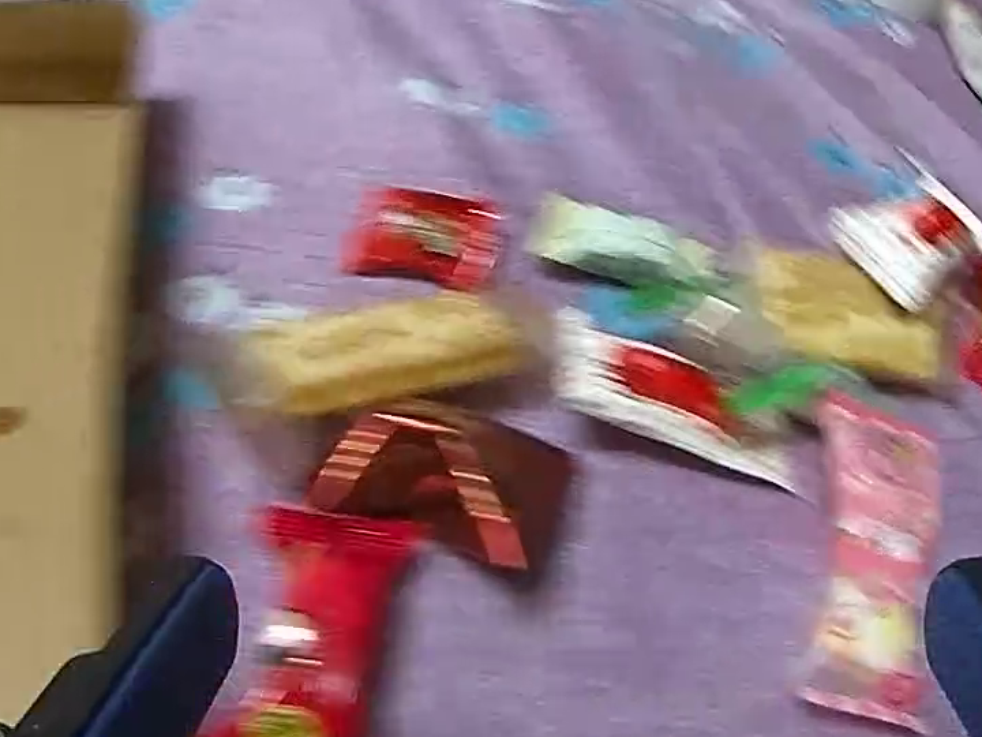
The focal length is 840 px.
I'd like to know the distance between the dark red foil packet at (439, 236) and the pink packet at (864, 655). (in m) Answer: roughly 0.164 m
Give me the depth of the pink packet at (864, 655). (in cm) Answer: Approximately 18.7 cm.
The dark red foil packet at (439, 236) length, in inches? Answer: Roughly 1.7 in at its longest.
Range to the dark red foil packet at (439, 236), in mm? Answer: Estimated at 242 mm.
